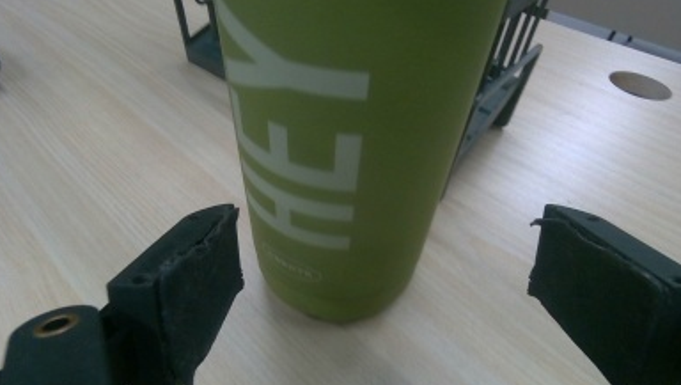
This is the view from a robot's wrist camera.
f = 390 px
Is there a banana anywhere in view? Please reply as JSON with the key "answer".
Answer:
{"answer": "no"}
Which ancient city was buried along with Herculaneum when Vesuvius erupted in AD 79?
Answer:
Pompeii
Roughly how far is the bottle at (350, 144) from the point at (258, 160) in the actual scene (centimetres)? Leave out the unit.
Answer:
2.9
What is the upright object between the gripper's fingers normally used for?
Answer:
Holding drinks
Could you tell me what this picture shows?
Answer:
A green drink tumbler with the word HEY on it stands on a light wood-grain surface between two dark gripper fingers, with a dark rack behind it.
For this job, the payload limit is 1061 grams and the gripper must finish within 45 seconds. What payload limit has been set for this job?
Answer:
The payload limit is 1061 grams.
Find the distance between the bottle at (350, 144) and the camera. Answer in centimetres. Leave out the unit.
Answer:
9.6
